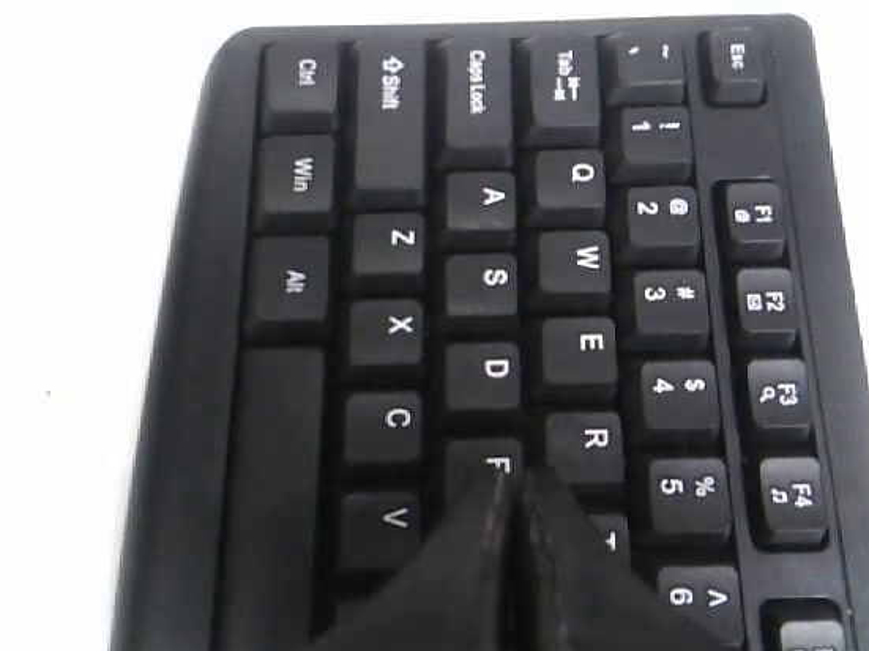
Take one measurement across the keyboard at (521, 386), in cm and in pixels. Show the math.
Physical span ≈ 14.3 cm
Endpoints: (149, 386), (866, 386)
Span in the image = 866 - 149 = 717 px
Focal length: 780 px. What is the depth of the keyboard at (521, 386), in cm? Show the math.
Depth = focal length · physical span / span in the image = 780 · 14.3 / 717 = 15.6 cm
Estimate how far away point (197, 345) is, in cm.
15.7
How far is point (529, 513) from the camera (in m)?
0.10
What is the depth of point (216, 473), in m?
0.15
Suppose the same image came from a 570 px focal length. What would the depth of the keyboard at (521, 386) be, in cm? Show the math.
Depth = focal length · physical span / span in the image = 570 · 14.3 / 717 = 11.4 cm
